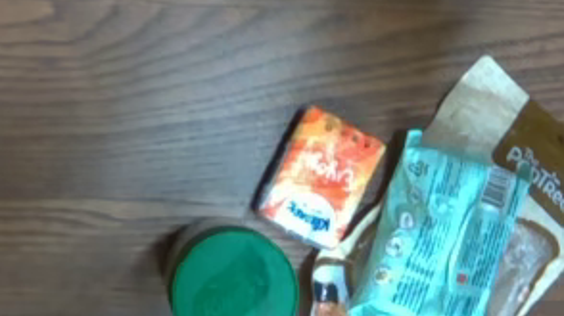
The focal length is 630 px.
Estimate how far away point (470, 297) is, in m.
0.368
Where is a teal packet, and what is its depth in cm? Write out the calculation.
Location: (455, 198)
Endpoints: (381, 222), (499, 262)
Size in pixels = sqrt((499 - 381)**2 + (262 - 222)**2) = 125 px
True size ~ 7.3 cm
Distance from the camera = focal length * true size / size in pixels = 630 * 7.3 / 125 = 36.8 cm
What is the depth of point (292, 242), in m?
0.406
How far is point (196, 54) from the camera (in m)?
0.393
